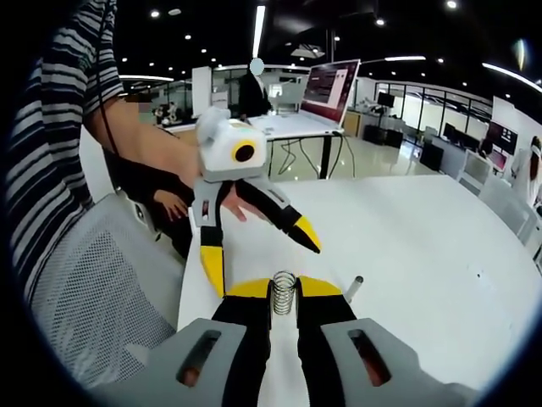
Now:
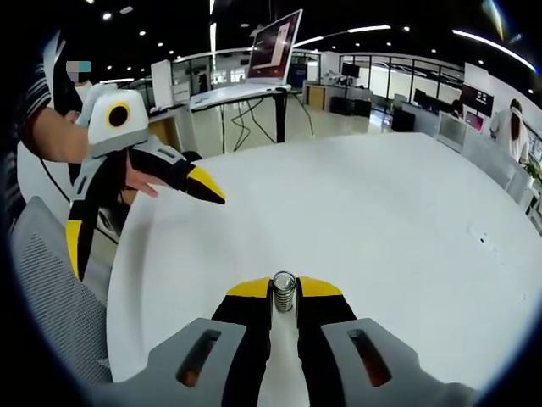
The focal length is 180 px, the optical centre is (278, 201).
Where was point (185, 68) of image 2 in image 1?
[225, 77]
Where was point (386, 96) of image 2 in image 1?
[417, 127]
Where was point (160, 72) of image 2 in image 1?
[200, 77]
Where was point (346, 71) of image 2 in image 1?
[382, 100]
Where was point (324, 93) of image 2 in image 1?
[359, 120]
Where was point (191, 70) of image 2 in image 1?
[231, 80]
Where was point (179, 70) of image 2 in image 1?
[219, 78]
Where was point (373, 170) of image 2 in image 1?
[401, 213]
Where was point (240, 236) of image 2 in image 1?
[306, 255]
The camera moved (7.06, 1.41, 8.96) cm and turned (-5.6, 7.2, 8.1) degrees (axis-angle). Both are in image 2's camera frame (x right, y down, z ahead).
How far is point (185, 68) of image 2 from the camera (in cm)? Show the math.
In image 1: (225, 77)
Lens distortion: too large to triangulate
Estimated depth ≈ 360.1 cm
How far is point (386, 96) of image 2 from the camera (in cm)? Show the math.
In image 1: (417, 127)
Lens distortion: too large to triangulate
Estimated depth ≈ 383.1 cm
